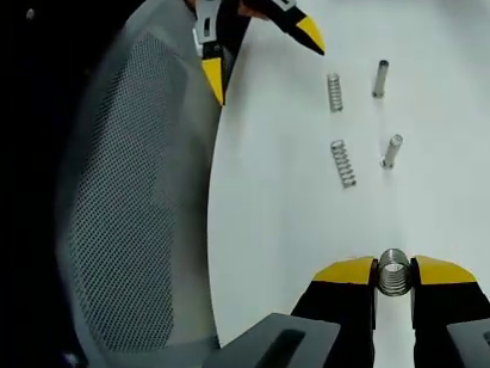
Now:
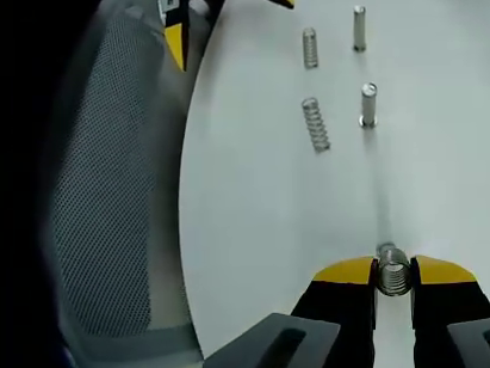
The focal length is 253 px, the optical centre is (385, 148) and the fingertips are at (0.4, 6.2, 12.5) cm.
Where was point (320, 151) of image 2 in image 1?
[347, 186]
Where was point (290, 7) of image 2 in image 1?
[321, 53]
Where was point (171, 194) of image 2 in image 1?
[198, 215]
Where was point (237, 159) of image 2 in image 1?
[269, 190]
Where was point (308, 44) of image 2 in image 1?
[332, 88]
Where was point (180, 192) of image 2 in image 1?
[208, 214]
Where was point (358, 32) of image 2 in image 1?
[378, 81]
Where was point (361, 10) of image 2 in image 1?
[384, 62]
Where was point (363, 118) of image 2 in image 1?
[383, 160]
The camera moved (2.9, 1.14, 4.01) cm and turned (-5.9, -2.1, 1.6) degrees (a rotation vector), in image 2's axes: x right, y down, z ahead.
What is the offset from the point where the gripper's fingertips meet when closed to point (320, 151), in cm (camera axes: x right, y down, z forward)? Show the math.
In image 1: (347, 186)
Lens distortion: small
With the camera's turn undone = (347, 186) rotated by (5.9, 2.1, -1.6) degrees = (357, 160)
Shift in x = 357 - 320 = 37 px
Pixels from centre = 357 - 385 = -28 px
Depth = (focal length * move right - pixels from centre * move ahead) / shift = (253 * 2.9 - (-28) * 4.01) / 37 = (733.7 - (-112.28)) / 37 = 845.98 / 37 = 22.9 cm
Right of the camera = (x - centre x) * depth / focal length = (320 - 385) * 22.9 / 253 = -5.9 cm
Down from the camera = (y - centre y) * depth / focal length = (151 - 148) * 22.9 / 253 = 0.3 cm
From the fingertips = (right, down, depth) - fingertips = (-5.9, 0.3, 22.9) - (0.4, 6.2, 12.5) = (-6.3, -5.9, 10.4) cm
Between the fingers? no
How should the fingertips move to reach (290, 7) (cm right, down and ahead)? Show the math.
In image 1: (321, 53)
Lens distortion: too large to triangulate
Depth by eye ≈ 21.9 cm
Right of the camera ≈ -9.8 cm
Down from the camera ≈ -14.4 cm
From the fingertips = (right, down, depth) - fingertips = (-9.8, -14.4, 21.9) - (0.4, 6.2, 12.5) = (-10.2, -20.6, 9.4) cm
Between the fingers? no
